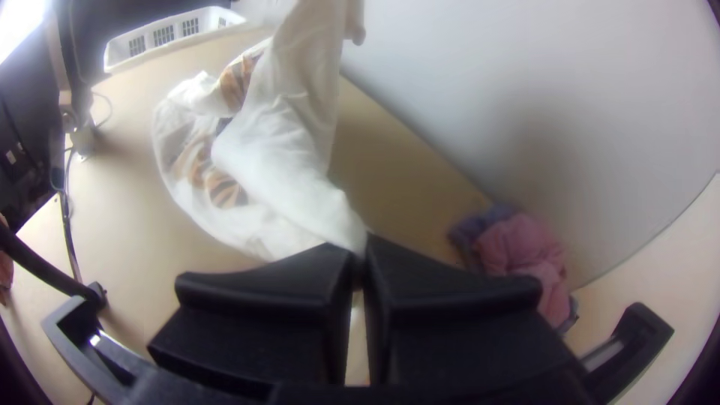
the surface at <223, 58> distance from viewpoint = 60.9 cm
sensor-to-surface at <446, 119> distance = 74.3 cm
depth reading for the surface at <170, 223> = 31.3 cm
